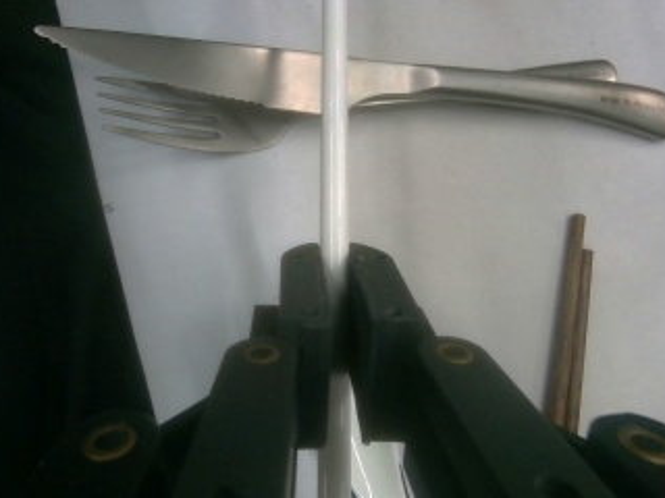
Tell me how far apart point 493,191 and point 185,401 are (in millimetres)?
134

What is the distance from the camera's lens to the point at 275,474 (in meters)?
0.049

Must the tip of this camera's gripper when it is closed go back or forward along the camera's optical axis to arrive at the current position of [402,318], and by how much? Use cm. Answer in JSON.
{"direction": "back", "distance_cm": 3.6}

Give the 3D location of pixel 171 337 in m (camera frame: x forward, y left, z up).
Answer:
(0.147, 0.054, -0.030)

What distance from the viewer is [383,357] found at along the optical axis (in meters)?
0.076

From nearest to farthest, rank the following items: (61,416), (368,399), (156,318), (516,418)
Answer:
(516,418)
(368,399)
(156,318)
(61,416)

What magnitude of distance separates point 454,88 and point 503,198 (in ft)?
0.148

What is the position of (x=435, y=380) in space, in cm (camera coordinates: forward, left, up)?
(6.6, -1.4, -1.9)

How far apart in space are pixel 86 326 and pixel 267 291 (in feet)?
0.245

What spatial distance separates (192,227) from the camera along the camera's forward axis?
152mm

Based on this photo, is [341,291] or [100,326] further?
[100,326]

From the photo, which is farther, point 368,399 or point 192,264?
point 192,264

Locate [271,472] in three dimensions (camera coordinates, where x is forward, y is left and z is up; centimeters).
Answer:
(4.9, 0.7, -2.4)

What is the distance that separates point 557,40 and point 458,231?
0.295 ft

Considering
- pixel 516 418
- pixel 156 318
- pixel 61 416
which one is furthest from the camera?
pixel 61 416

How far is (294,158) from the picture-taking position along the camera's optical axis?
162mm

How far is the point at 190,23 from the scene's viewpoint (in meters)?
0.160

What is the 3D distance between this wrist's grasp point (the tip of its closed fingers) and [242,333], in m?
0.053

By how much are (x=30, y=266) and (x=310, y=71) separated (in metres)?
0.128

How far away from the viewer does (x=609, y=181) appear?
0.605 feet

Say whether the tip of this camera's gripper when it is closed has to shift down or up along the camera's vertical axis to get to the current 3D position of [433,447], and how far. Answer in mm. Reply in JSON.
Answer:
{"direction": "down", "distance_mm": 20}

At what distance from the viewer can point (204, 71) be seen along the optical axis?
140 mm

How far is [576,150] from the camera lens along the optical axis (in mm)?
183

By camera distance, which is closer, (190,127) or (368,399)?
(368,399)

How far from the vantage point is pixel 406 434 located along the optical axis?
7.8cm

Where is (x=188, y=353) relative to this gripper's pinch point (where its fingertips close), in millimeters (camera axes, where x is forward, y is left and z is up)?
(35, 47, -27)

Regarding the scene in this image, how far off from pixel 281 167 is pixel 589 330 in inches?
5.08
